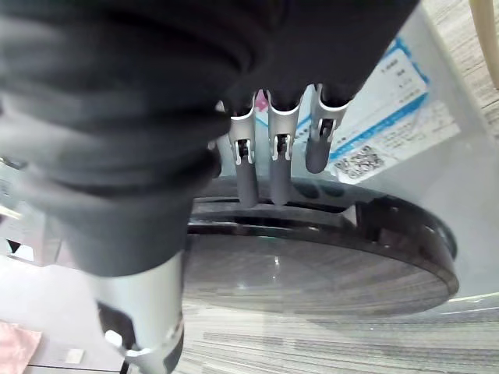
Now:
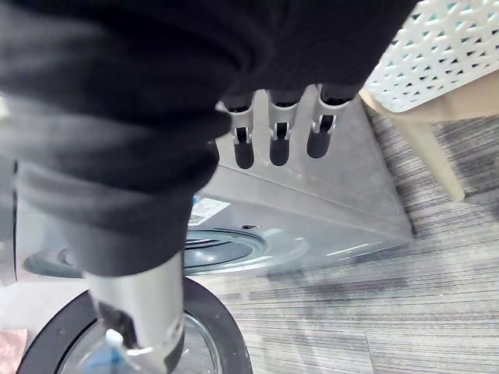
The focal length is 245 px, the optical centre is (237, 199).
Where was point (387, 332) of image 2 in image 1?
out of view
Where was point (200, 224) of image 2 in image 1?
[352, 184]
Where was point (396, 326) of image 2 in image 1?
out of view
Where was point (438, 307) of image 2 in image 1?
out of view
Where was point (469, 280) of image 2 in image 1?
out of view
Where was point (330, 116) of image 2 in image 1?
on the gripper
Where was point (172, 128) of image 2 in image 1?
on the gripper
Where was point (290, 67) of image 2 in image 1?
on the gripper
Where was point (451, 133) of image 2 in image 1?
out of view
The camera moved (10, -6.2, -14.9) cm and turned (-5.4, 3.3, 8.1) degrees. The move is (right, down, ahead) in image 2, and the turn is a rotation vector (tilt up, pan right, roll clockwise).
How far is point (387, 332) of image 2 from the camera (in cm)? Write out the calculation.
In image 1: out of view, so can't triangulate
Depth by eye ≈ 51.4 cm
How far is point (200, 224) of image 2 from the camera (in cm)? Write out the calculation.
In image 1: (352, 184)
Lens distortion: small
Corrected for the turn = (352, 184) rotated by (5.4, -3.3, -8.1) degrees = (332, 146)
Disparity in x = 332 − 200 = 132 px
Pixels from centre = 332 − 237 = 95 px
Depth = (focal length × move right − pixels from centre × move ahead) / disparity = (245 × 10 − 95 × (-14.9)) / 132 = (2450 − (-1415.5)) / 132 = 3865.5 / 132 = 29.3 cm
